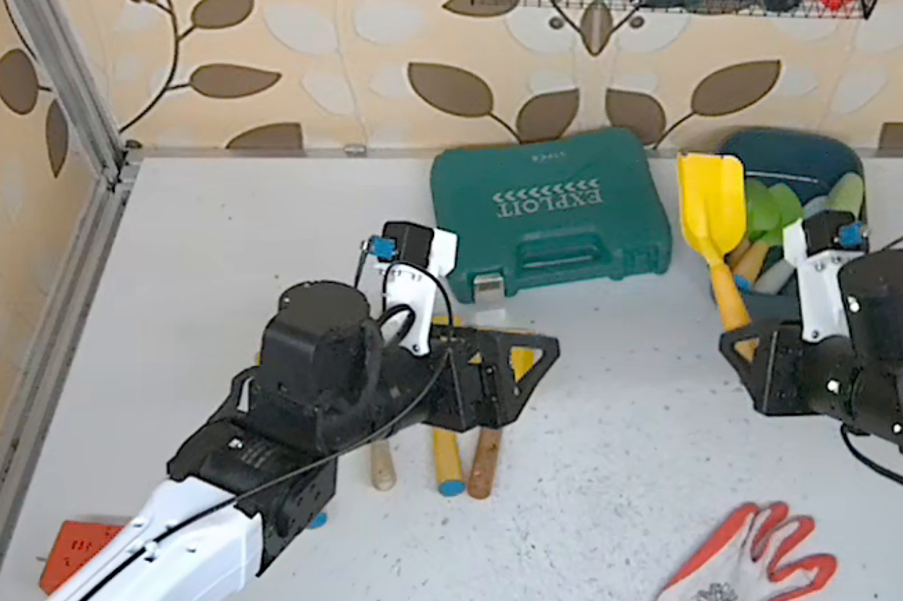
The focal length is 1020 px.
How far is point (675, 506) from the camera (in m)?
0.95
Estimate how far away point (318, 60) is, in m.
1.16
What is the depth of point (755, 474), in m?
0.97
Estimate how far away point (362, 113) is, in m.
1.23
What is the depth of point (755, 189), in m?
1.19
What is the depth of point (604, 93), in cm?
119.7
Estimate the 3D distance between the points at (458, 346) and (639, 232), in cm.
43.7
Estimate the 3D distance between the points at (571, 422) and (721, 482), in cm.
15.4
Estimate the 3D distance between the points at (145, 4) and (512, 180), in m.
0.44
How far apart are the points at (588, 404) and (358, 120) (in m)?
0.47
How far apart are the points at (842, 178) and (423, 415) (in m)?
0.64
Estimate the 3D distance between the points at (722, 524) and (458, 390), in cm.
36.1
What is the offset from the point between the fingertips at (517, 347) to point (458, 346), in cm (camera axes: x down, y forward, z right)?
-1.0, -9.9, -3.9
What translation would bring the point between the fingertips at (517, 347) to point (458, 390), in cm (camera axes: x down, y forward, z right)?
2.0, -10.1, -3.9
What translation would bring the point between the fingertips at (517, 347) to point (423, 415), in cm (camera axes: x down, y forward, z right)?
3.9, -8.7, -6.4
